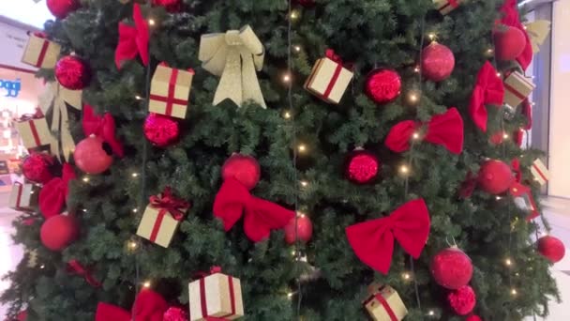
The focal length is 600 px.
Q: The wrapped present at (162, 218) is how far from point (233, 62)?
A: About 54 centimeters
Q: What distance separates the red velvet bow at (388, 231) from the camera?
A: About 193 centimeters
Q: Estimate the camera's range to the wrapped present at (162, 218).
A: About 190 centimeters
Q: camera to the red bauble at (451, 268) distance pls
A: About 196 centimeters
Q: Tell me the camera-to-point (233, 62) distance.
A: About 188 centimeters
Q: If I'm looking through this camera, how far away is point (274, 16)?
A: About 203 centimeters
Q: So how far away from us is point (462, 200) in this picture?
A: About 224 centimeters
